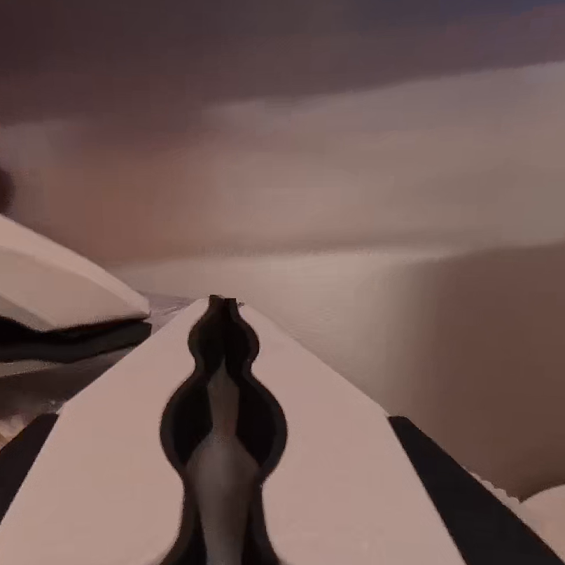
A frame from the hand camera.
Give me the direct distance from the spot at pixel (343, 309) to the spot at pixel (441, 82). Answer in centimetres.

Around 8.1 cm, point to point.

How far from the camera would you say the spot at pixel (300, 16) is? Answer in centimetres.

I'd say 20.1 cm.

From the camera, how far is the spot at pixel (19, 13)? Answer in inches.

Its depth is about 7.8 in.

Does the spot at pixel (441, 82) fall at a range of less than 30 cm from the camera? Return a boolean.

True

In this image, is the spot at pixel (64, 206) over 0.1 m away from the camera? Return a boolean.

True

